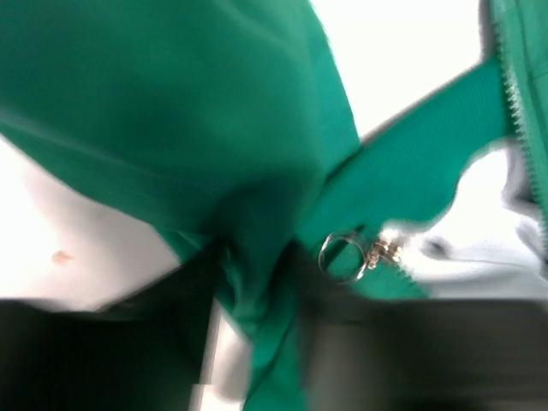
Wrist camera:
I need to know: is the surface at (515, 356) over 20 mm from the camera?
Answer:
Yes.
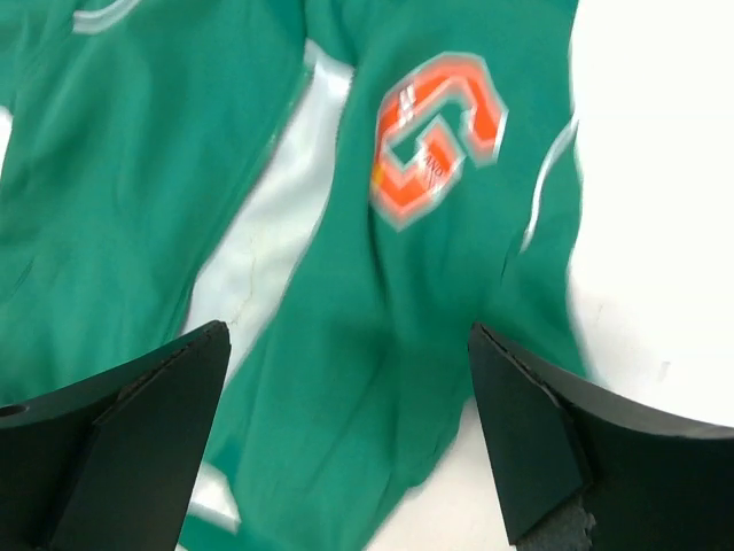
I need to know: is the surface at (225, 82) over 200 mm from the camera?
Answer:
Yes.
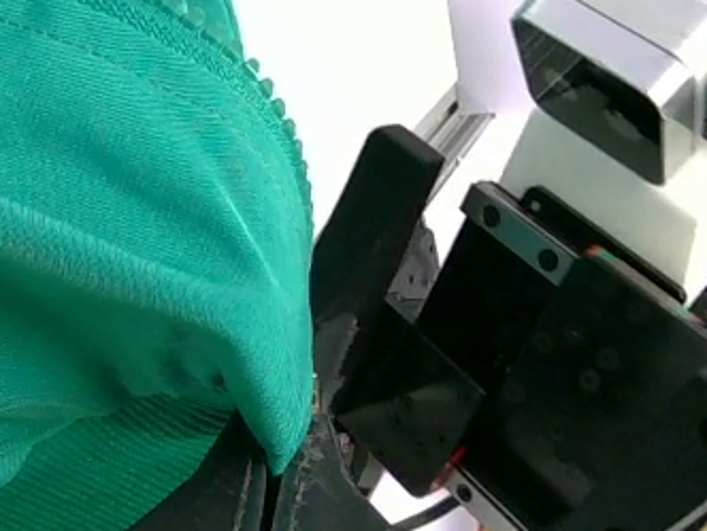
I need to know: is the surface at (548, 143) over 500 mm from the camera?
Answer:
No.
